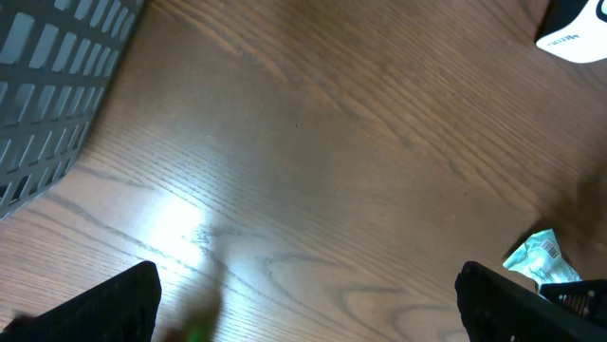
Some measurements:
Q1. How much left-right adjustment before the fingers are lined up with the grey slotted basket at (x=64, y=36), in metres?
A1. Left 0.151 metres

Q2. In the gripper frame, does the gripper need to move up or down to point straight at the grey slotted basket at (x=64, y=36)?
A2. Up

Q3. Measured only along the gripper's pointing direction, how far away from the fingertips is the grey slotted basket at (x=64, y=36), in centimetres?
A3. 13.7 centimetres

